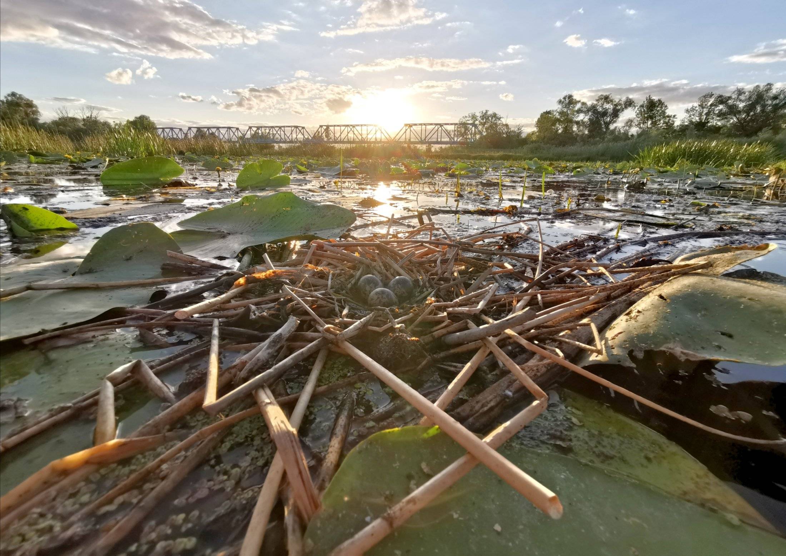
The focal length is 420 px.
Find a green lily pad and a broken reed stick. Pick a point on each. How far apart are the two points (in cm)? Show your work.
Green lily pad: at (260, 224), depth ~ 63.7 cm
Broken reed stick: at (464, 438), depth ~ 26.6 cm
Gap across the image ~ 30.5 cm
Depth gap = 63.7 - 26.6 = 37.1 cm
Distance = sqrt(gap across the image**2 + depth gap**2) = sqrt(30.5**2 + 37.1**2) = 48.0 cm
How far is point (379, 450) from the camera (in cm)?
26.7
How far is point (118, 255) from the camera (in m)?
0.490
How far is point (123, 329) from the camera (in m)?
0.403
